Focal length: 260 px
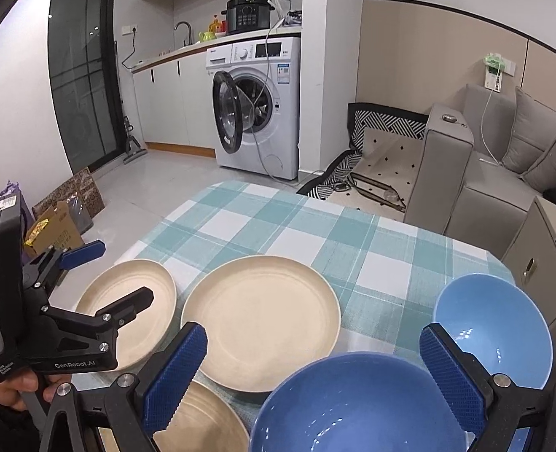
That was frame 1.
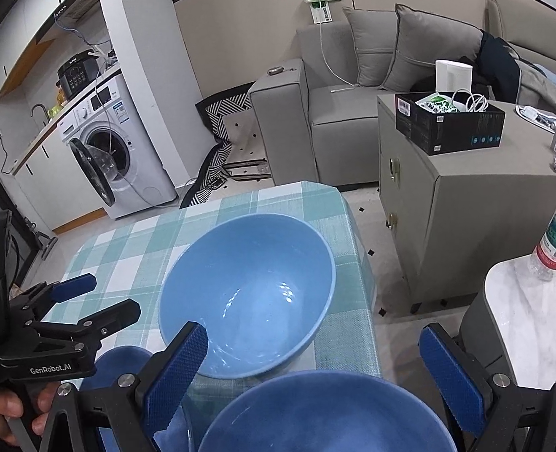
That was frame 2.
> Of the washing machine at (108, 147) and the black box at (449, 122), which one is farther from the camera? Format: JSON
{"answer": "washing machine"}
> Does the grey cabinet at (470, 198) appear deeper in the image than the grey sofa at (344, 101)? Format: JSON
{"answer": false}
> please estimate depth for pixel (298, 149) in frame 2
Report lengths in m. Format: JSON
{"answer_m": 0.97}
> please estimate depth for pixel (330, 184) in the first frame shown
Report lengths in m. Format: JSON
{"answer_m": 1.45}
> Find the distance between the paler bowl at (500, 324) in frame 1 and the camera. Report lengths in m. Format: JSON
{"answer_m": 0.21}
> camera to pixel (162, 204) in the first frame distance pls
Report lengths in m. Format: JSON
{"answer_m": 1.49}
